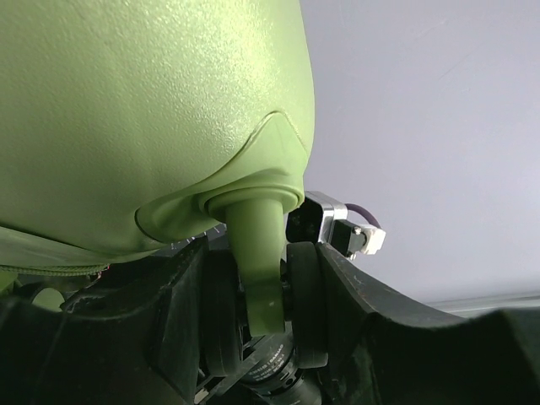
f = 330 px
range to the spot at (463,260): 0.647 m.
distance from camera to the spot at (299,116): 0.123 m.
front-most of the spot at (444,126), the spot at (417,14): The spot at (417,14).
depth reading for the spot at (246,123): 0.105 m.
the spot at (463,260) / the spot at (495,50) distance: 0.384 m.
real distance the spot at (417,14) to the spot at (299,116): 0.437 m.
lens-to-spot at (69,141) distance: 0.085 m.
